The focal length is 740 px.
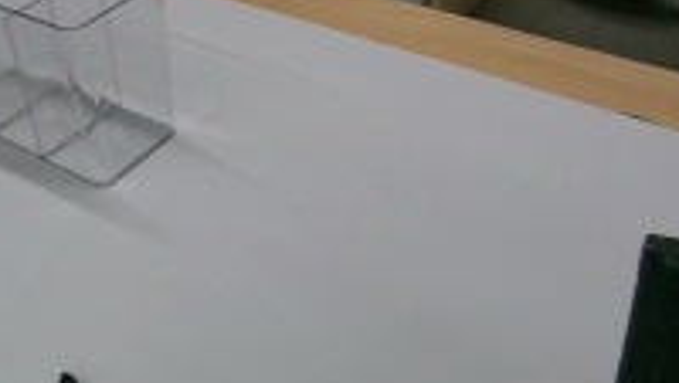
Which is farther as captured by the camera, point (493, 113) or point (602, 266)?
point (493, 113)

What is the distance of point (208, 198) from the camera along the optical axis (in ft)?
1.127

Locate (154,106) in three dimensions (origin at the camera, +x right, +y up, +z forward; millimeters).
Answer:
(-91, 42, 357)

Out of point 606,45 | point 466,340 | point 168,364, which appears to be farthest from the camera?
point 606,45

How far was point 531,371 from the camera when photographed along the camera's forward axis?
28.2 centimetres

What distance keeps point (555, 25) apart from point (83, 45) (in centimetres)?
160.8

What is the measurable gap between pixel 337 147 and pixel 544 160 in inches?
3.92

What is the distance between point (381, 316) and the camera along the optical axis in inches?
11.69

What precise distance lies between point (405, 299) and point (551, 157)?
4.85 inches

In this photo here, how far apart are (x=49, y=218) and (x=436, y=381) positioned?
0.608 feet

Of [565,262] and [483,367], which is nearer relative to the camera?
[483,367]

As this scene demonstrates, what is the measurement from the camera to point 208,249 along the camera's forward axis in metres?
0.319

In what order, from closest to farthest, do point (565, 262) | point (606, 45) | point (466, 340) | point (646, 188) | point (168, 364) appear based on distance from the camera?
point (168, 364) → point (466, 340) → point (565, 262) → point (646, 188) → point (606, 45)

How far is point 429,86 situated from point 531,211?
10.9 centimetres

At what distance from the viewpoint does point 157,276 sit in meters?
0.304

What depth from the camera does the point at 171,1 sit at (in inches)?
19.58

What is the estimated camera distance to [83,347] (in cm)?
27.3

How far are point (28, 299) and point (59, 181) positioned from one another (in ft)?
0.255

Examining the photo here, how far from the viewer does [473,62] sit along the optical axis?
483 mm

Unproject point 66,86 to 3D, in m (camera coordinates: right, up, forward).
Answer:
(-0.119, 0.046, 0.309)

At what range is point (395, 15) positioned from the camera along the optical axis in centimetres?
53.1

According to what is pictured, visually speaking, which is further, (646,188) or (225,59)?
(225,59)

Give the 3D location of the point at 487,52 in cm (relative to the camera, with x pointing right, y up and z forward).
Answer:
(9.1, 8.8, 49.4)
